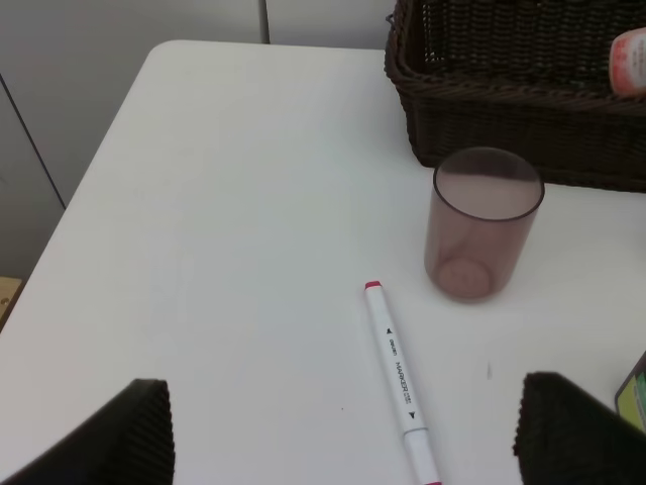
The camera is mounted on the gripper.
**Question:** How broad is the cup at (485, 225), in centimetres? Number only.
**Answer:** 6.0

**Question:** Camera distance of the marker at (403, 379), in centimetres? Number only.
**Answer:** 35.8

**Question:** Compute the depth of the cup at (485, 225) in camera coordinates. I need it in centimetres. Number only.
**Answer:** 34.3

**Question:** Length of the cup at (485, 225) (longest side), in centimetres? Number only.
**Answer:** 10.0

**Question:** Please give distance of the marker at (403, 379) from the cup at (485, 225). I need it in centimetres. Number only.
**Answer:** 10.0

